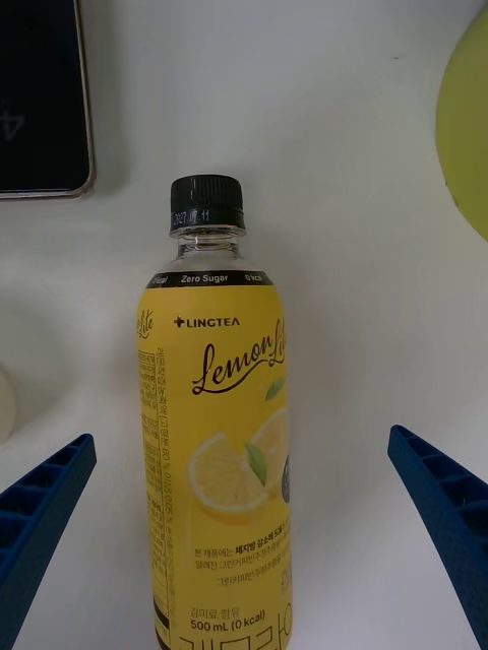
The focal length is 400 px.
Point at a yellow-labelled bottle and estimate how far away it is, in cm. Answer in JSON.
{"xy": [219, 448], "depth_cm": 14.7}
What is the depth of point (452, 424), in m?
0.236
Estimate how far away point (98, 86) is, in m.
0.189
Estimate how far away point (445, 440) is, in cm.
23.6
